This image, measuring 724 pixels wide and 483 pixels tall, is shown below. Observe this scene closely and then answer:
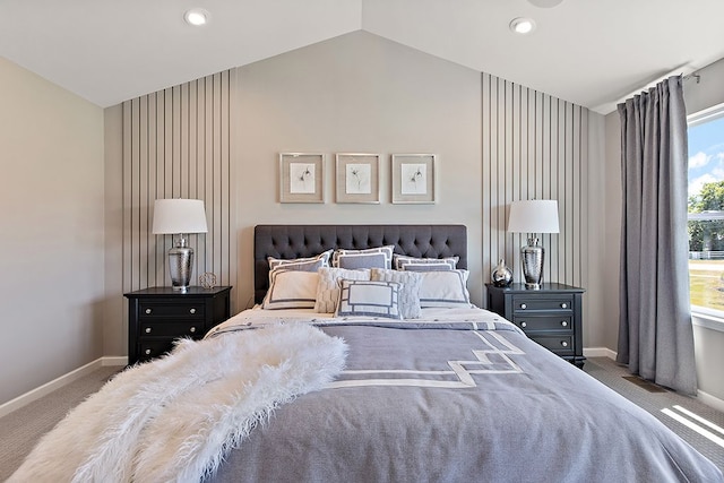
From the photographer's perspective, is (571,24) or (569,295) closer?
(571,24)

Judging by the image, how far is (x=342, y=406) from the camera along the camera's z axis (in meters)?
1.22

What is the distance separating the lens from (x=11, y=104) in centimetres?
266

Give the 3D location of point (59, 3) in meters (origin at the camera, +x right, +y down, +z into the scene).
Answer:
(-1.91, -1.50, 2.38)

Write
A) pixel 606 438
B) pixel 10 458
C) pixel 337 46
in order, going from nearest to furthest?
1. pixel 606 438
2. pixel 10 458
3. pixel 337 46

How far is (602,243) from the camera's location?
3.75 meters

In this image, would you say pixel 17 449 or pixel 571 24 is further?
pixel 571 24

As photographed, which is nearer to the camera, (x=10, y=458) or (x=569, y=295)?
(x=10, y=458)

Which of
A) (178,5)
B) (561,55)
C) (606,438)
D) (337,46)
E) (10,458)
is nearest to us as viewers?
(606,438)

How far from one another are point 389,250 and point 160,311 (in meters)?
2.00

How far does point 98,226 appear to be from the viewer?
3.52 m

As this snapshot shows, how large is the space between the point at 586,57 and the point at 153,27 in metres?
3.31

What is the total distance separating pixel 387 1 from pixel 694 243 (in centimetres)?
308

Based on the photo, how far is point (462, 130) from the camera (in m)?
3.70

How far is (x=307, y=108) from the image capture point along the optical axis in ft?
11.9

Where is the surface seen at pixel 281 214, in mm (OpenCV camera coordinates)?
(-777, -261, 3635)

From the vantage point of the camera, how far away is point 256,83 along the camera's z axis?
3633 millimetres

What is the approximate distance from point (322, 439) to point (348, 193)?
2.73 meters

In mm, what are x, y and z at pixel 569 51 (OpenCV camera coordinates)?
(1647, -1508, 3000)

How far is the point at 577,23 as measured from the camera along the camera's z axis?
2.70 m

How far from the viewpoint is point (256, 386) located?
127 cm

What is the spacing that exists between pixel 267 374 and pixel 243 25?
2.83 m

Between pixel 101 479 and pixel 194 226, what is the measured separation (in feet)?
8.06
